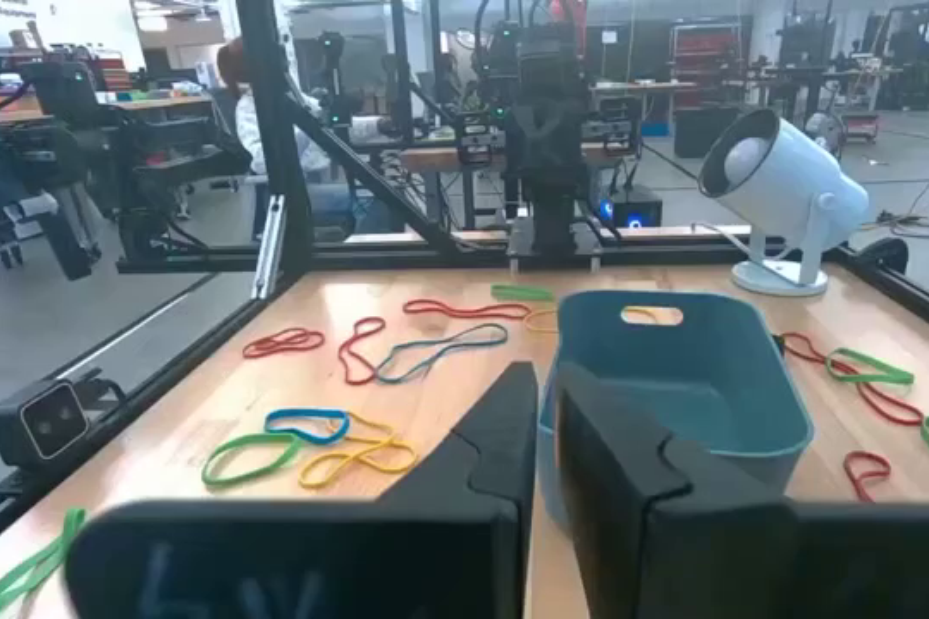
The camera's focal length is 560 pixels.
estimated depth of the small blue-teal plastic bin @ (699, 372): 44 cm
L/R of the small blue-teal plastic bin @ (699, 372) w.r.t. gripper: right
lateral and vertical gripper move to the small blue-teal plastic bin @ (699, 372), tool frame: right: 15 cm and down: 14 cm
